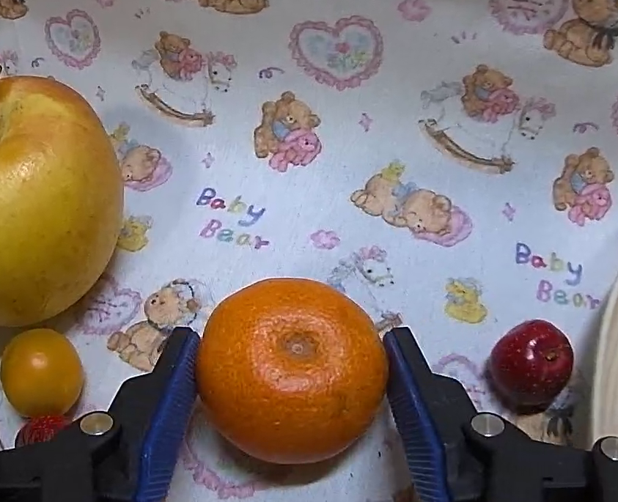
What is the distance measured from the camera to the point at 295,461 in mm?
106

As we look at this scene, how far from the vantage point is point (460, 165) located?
17.8cm

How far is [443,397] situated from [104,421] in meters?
0.069

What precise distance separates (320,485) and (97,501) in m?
0.075

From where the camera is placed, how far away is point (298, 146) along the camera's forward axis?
190 millimetres

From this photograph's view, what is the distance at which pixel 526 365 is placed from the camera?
0.120 m

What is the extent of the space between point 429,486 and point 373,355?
0.040 metres

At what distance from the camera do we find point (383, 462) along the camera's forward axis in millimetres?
122

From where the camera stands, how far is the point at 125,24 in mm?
170

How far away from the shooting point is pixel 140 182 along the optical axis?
0.195 meters

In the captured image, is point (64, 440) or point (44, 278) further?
point (44, 278)

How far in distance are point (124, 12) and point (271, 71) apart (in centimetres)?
7.2

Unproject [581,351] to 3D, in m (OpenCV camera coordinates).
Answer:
(0.098, 0.037, 0.137)

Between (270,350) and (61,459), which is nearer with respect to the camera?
(61,459)

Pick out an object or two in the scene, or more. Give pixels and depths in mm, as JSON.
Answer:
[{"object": "small orange fruit", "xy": [42, 372], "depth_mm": 117}, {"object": "small red fruit", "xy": [531, 363], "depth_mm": 119}, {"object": "yellow apple", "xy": [9, 200], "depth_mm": 105}]

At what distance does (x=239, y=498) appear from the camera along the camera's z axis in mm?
116

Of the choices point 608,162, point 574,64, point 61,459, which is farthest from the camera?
point 608,162

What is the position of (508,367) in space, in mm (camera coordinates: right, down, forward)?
(60, 36, 123)
